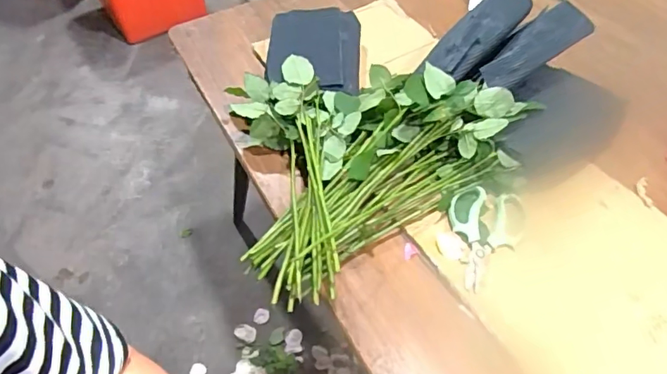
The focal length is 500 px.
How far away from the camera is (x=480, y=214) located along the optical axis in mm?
695

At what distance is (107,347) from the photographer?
339 millimetres

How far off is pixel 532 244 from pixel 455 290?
0.123 meters

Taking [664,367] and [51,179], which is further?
[51,179]

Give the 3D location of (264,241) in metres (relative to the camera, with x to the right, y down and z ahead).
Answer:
(-0.093, 0.073, 0.666)

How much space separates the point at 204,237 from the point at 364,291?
1.037 m

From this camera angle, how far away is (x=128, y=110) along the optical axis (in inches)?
81.46

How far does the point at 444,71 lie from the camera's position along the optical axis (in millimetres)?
718

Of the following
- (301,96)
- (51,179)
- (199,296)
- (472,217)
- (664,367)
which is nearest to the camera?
(664,367)

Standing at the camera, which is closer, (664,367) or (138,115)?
(664,367)

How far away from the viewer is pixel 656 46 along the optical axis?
1.066 meters

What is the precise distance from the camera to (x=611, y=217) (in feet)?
2.240

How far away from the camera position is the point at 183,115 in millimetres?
1899

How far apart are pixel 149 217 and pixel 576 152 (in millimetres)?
1350

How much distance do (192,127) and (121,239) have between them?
492 mm

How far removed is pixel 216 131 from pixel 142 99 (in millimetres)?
463

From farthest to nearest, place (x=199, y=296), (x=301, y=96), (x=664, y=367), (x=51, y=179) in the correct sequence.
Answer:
(x=51, y=179), (x=199, y=296), (x=301, y=96), (x=664, y=367)

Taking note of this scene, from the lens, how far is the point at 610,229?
26.32 inches

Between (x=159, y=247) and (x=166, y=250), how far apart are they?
0.025 metres

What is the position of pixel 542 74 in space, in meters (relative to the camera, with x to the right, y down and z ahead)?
(0.349, -0.188, 0.834)

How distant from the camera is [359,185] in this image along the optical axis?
692 millimetres

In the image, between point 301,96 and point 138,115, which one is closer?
point 301,96

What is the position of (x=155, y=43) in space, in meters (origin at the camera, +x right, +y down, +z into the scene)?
(-0.776, -0.625, 2.173)
